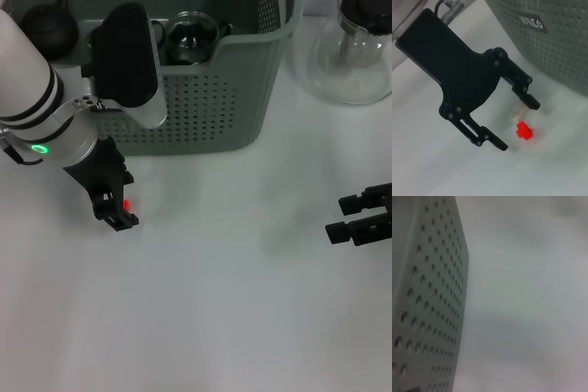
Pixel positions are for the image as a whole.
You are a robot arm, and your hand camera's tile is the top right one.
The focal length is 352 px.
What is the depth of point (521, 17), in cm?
36.3
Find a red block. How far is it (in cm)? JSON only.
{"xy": [524, 129], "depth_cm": 39.7}
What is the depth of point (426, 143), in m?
0.513
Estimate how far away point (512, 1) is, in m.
0.353
